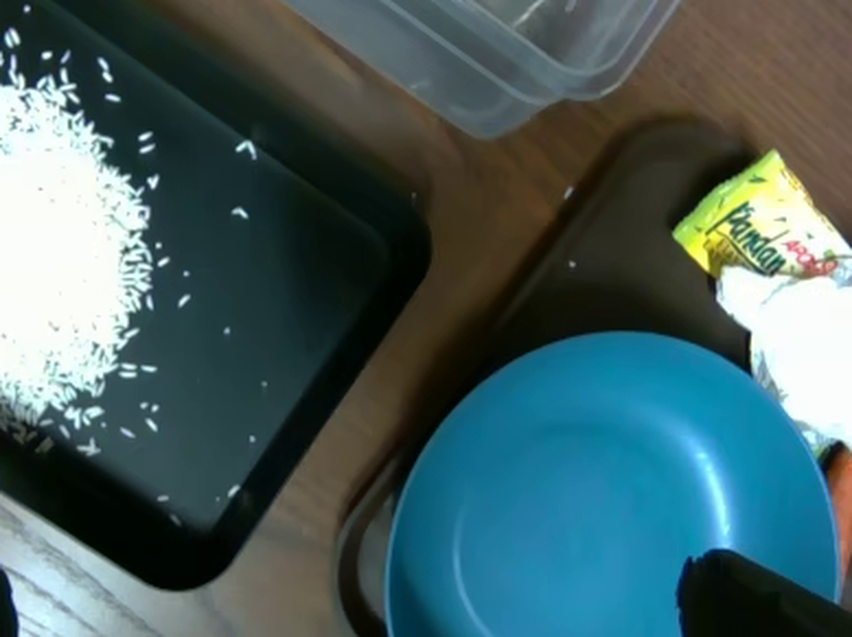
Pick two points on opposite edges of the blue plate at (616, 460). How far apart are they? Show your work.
Physical span: about 19.2 cm
Edge pixels: (395, 533), (835, 533)
Apparent span = 835 - 395 = 440 px
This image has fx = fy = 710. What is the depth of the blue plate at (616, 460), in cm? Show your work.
Distance = focal length * physical span / apparent span = 710 * 19.2 / 440 = 31.0 cm
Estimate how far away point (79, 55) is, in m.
0.313
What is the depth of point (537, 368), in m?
0.308
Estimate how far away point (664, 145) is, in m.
0.352
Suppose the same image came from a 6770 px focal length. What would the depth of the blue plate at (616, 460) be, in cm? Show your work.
Distance = focal length * physical span / apparent span = 6770 * 19.2 / 440 = 295.4 cm
